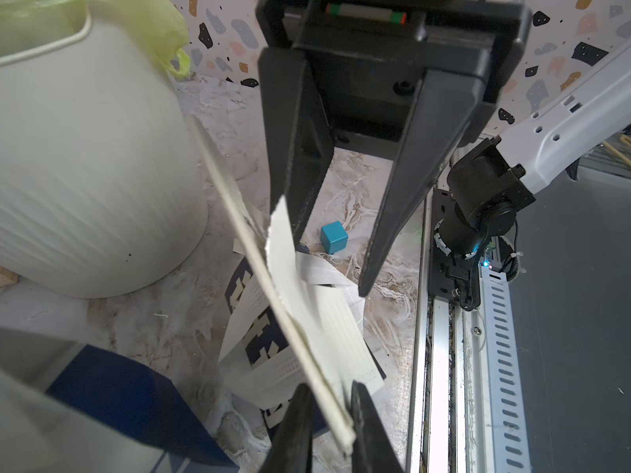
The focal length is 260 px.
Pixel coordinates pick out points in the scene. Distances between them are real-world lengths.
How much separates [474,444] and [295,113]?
34.7cm

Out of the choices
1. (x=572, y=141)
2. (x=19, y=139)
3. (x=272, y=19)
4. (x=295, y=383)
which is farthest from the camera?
(x=572, y=141)

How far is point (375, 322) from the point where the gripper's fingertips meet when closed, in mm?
257

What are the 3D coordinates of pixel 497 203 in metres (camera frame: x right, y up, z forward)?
(0.206, 0.035, 0.286)

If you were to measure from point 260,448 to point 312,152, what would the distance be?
0.891 feet

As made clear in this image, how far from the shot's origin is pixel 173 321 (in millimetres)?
323

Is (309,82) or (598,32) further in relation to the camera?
(598,32)

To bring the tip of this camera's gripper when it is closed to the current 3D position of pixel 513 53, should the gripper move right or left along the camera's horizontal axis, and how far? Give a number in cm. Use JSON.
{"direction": "right", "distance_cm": 6.7}

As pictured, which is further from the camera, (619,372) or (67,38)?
(619,372)

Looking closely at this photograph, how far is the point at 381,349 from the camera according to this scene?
1.039 ft

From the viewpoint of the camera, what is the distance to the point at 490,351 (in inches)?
12.54

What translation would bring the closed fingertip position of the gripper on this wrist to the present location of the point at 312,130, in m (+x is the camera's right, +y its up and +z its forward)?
(-0.008, 0.098, 0.029)

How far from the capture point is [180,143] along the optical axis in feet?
0.971

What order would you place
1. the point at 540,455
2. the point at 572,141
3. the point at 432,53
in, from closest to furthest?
the point at 432,53 → the point at 572,141 → the point at 540,455

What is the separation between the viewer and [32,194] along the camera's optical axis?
0.670 ft

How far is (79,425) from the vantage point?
0.078m

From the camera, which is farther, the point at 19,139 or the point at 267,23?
the point at 19,139

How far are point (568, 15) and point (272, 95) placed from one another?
1.860ft

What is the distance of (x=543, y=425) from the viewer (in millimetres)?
276

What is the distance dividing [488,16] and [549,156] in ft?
0.749

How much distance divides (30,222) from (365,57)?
26.9 centimetres

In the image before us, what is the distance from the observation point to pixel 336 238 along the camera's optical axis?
370 mm

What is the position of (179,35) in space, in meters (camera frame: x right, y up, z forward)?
(-0.107, 0.149, 0.224)

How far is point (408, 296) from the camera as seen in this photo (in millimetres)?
356

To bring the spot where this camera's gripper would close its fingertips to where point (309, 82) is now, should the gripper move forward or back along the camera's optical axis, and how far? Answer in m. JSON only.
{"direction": "forward", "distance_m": 0.019}

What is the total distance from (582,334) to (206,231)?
0.544m

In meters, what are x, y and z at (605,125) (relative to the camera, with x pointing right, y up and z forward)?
(0.260, 0.094, 0.224)
